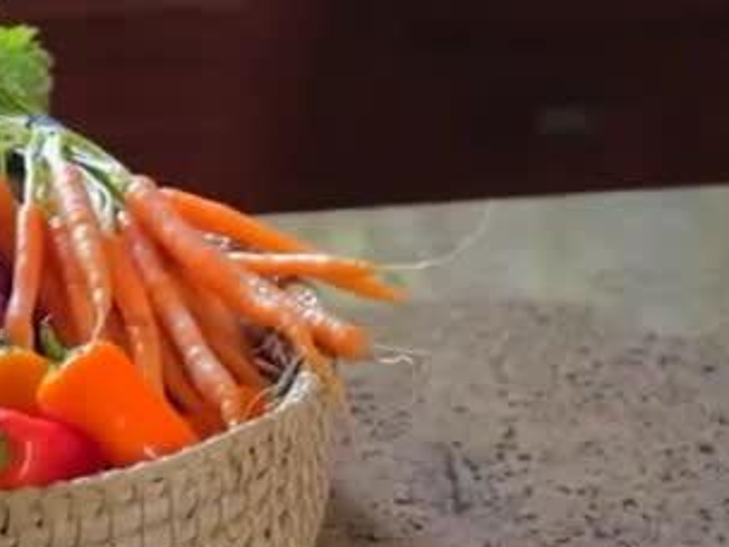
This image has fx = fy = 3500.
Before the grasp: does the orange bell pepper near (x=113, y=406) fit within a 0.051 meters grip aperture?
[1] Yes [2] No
[1] Yes
